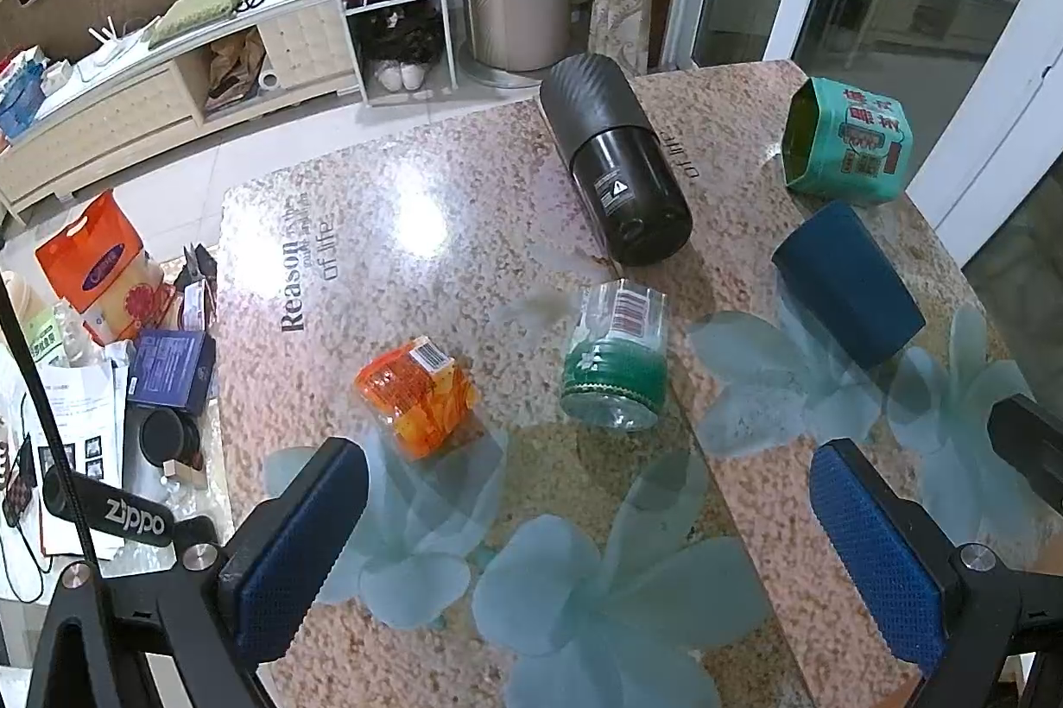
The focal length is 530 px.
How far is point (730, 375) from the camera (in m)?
0.369
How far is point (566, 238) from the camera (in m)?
0.419
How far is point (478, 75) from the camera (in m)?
1.667
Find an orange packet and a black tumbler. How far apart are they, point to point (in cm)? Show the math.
Orange packet: pixel (418, 387), depth ≈ 28.4 cm
Black tumbler: pixel (605, 137), depth ≈ 38.2 cm
Offset in the image plane ≈ 19.9 cm
Depth offset = 38.2 − 28.4 = 9.8 cm
Straight-line distance = √(offset in the image plane² + depth offset²) = √(19.9² + 9.8²) = 22.2 cm
